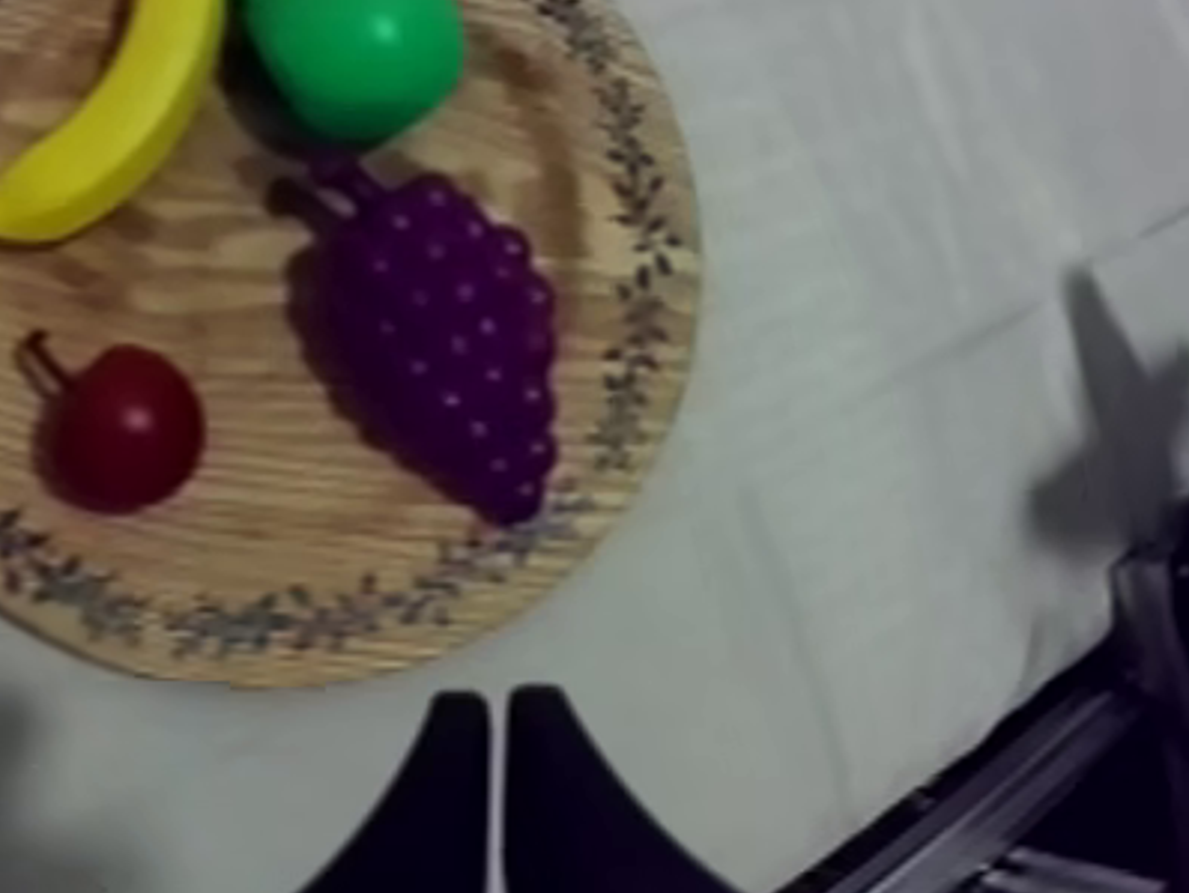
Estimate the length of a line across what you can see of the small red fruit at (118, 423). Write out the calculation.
True size ≈ 5.0 cm
Endpoints: (105, 350), (134, 512)
Size in the image = √((134 − 105)² + (512 − 350)²) = 165 px
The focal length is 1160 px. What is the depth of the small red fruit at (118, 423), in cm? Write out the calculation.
Depth = focal length × true size / size in the image = 1160 × 5.0 / 165 = 35.2 cm
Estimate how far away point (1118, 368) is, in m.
0.53
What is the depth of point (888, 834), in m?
0.46
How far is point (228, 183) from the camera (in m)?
0.39
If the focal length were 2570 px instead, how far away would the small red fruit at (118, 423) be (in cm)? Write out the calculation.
Depth = focal length × true size / size in the image = 2570 × 5.0 / 165 = 77.9 cm
